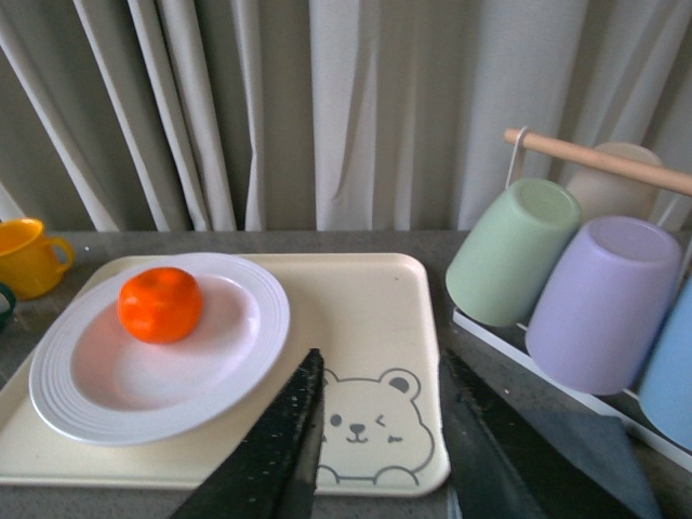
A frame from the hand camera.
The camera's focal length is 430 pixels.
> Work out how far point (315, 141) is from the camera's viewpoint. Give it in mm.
485 millimeters
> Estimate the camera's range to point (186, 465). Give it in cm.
32.0 centimeters
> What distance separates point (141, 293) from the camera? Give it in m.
0.381 meters
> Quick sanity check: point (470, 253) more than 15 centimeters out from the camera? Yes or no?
yes
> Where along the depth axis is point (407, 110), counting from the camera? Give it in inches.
18.2 inches
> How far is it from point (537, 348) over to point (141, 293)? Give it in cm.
33.0 centimeters
